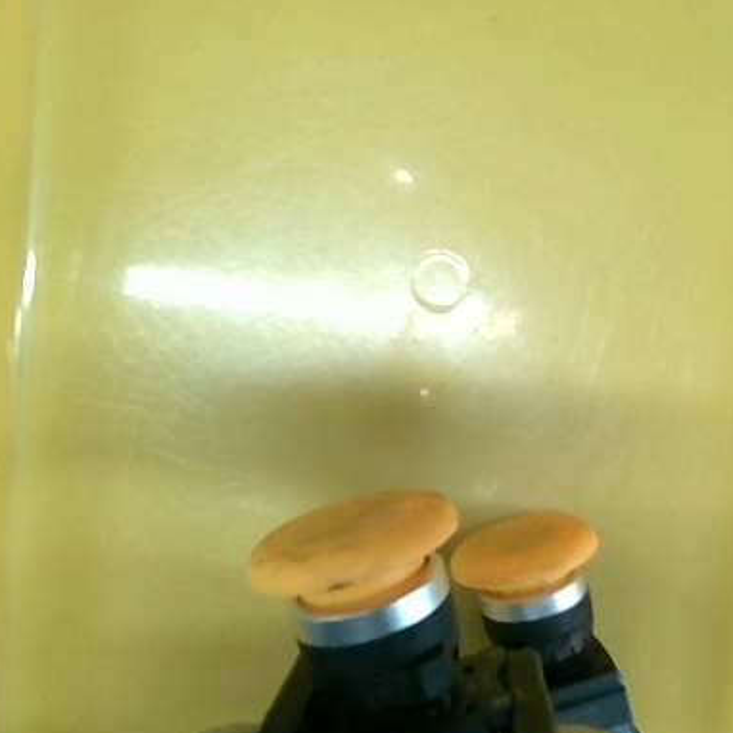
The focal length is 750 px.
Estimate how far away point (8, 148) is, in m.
0.183
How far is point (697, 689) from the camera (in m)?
0.227
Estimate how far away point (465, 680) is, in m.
0.150
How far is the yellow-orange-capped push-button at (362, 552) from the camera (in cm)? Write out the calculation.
Real size: about 4.2 cm
Edge pixels: (253, 585), (457, 525)
Size in pixels = sqrt((457 - 253)^2 + (585 - 525)^2) = 213 px
Distance from the camera = focal length * real size / size in pixels = 750 * 4.2 / 213 = 14.8 cm
